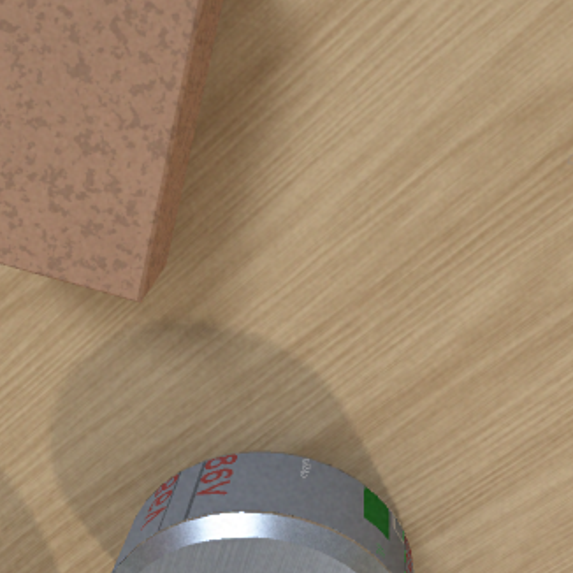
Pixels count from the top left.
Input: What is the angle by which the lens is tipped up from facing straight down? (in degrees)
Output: 23
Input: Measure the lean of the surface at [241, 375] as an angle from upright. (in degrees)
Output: 90
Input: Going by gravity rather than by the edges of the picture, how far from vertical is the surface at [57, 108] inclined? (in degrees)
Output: 90
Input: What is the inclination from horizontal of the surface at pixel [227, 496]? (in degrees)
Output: 90
